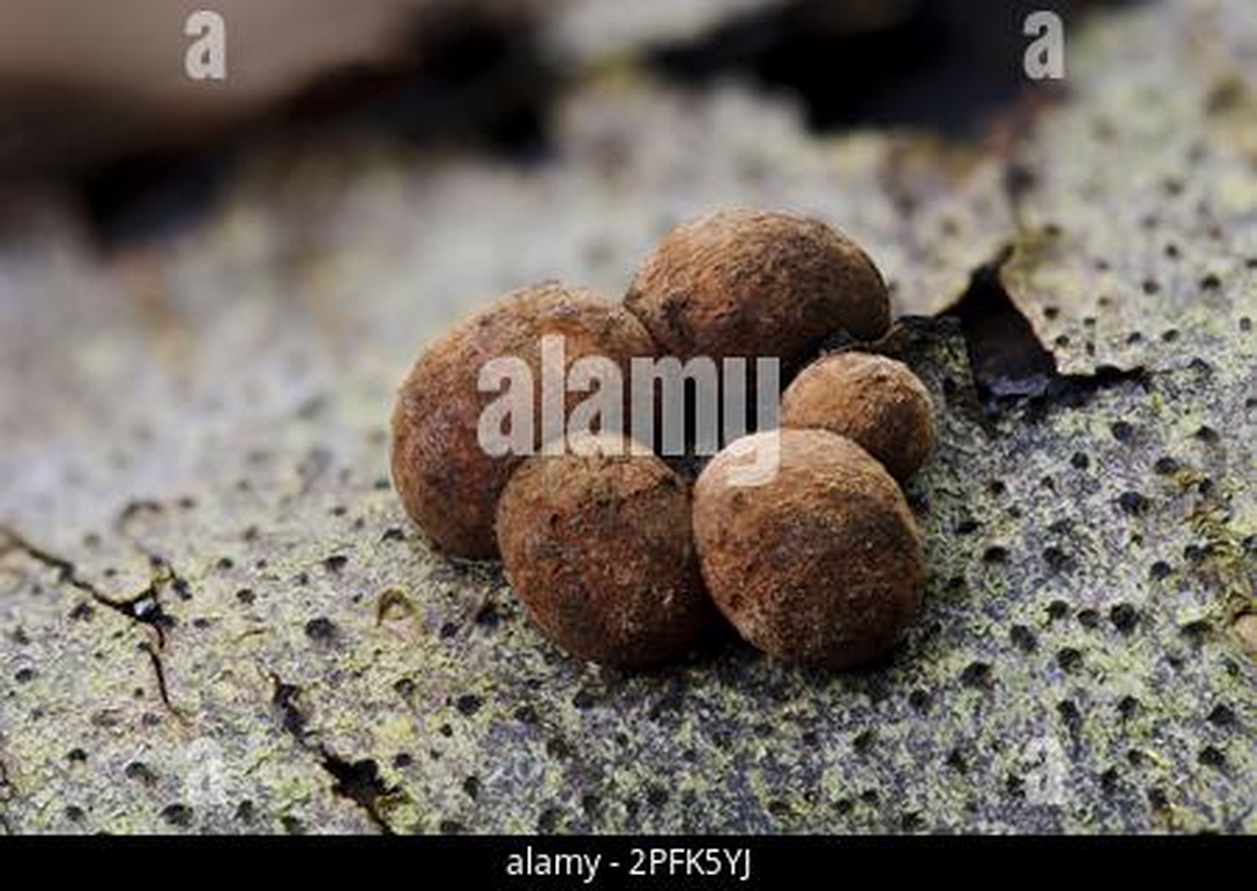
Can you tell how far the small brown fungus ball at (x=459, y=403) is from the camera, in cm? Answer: Depth: 6.4 centimetres.
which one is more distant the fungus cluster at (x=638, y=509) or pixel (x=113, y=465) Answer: Looks like pixel (x=113, y=465).
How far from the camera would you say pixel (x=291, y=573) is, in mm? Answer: It's roughly 69 millimetres from the lens.
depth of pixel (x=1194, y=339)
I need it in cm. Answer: 7.1 centimetres from the camera.
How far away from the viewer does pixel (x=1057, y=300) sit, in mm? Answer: I'd say 74 millimetres.
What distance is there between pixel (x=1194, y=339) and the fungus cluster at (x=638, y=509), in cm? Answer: I get 2.0 centimetres.
